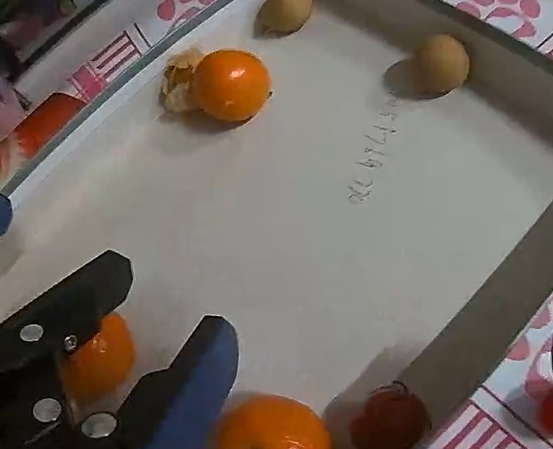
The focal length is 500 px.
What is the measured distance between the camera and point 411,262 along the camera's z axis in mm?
180

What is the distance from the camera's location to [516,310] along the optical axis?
0.522 feet

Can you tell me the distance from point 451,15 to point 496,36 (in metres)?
0.024

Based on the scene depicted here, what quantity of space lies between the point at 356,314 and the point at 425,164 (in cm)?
6.8

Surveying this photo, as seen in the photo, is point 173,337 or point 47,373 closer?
point 47,373

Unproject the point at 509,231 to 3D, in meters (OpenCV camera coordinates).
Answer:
(0.087, 0.003, 0.173)

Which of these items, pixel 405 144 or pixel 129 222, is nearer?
pixel 405 144

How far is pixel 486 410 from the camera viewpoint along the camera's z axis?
152 millimetres

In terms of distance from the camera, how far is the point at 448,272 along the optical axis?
0.571ft

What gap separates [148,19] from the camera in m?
0.253

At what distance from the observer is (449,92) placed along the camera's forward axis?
20.7 cm

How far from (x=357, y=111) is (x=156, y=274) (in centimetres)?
11.5

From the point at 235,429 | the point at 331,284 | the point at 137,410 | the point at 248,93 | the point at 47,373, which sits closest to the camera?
the point at 137,410

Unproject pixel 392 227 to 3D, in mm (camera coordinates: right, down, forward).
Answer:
(45, 1, 189)

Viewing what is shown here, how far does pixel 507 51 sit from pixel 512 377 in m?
0.129

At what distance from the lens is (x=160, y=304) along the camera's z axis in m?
0.208

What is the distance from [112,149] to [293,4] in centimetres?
12.1

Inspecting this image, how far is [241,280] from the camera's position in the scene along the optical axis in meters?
0.201

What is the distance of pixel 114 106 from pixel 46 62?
1292 mm

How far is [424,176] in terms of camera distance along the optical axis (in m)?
0.194

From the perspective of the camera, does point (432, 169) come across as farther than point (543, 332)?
Yes

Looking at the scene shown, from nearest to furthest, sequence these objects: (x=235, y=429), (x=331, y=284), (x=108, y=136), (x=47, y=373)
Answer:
(x=47, y=373) < (x=235, y=429) < (x=331, y=284) < (x=108, y=136)

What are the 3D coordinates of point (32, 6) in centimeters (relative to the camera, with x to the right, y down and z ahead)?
(-73.9, -59.5, 122.1)
